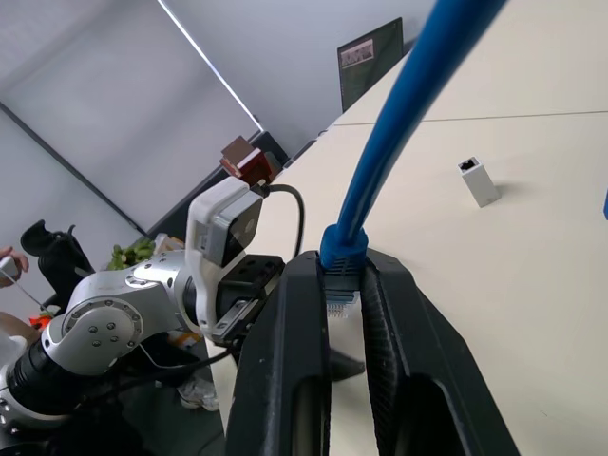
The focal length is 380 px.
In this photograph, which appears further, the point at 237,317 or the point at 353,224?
the point at 237,317

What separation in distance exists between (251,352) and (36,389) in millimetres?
287

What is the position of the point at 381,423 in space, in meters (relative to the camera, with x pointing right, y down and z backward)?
(0.015, 0.035, -0.068)

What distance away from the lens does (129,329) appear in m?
0.268

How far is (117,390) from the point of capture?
0.311m

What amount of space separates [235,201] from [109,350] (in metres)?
0.154

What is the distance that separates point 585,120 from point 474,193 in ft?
0.378

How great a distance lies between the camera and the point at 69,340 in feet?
0.847

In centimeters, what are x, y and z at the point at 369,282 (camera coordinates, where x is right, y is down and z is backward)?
(1.5, 1.1, -8.3)

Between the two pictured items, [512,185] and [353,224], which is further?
[512,185]

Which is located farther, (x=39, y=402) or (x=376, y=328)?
(x=39, y=402)

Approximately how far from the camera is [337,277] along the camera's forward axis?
92 mm

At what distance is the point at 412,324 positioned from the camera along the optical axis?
6.6cm

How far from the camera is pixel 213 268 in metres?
0.219

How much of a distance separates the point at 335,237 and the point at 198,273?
0.485 feet

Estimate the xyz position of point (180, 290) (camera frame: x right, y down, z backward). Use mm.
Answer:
(-81, 41, -260)

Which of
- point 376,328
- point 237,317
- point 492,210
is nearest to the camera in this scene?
point 376,328

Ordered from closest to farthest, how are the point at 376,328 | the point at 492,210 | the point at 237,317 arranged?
the point at 376,328
the point at 237,317
the point at 492,210

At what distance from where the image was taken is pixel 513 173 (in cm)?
32.3

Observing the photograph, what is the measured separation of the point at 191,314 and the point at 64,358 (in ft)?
0.322

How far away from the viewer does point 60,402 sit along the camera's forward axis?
277mm

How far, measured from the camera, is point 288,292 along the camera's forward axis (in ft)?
0.235
